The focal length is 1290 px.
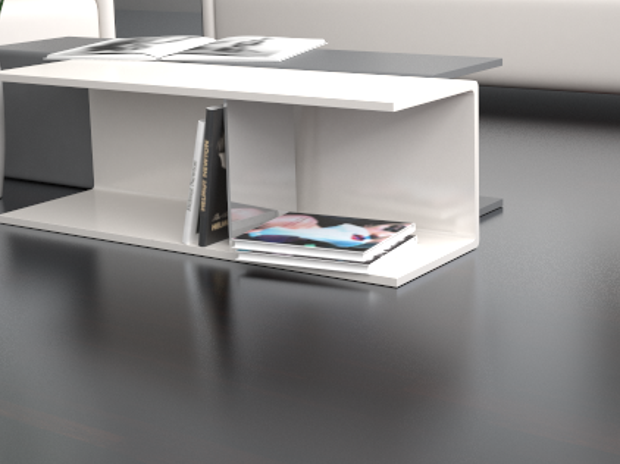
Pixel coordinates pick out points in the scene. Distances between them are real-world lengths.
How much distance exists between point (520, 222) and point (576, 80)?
1.41 metres

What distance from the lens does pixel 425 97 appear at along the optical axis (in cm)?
219

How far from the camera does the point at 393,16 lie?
13.7 ft

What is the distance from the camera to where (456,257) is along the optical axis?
234cm

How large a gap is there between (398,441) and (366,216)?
995 mm

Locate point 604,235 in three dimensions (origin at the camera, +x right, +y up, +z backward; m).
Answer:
(0.56, -0.01, -2.47)

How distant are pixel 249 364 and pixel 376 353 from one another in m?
0.18

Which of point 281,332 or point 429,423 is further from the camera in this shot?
point 281,332

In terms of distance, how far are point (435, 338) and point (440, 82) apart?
576 millimetres

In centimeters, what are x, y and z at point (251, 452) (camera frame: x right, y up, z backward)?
(-7, -26, -156)

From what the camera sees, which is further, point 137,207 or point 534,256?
point 137,207

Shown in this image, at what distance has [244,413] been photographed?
168 centimetres

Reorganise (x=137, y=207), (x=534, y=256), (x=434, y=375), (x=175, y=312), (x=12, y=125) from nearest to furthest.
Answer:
(x=434, y=375)
(x=175, y=312)
(x=534, y=256)
(x=137, y=207)
(x=12, y=125)

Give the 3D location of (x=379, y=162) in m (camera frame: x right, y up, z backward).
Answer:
(0.13, 0.13, -2.48)

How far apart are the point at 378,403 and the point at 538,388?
22 cm

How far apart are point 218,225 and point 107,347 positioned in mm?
536

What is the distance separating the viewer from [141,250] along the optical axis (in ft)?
8.12

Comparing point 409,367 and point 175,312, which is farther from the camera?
point 175,312

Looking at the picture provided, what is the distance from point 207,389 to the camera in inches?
69.3

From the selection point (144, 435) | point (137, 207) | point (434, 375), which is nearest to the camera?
point (144, 435)

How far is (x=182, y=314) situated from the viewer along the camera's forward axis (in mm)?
2080

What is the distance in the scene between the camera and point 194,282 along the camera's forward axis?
2252 mm

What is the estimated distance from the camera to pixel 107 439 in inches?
63.4
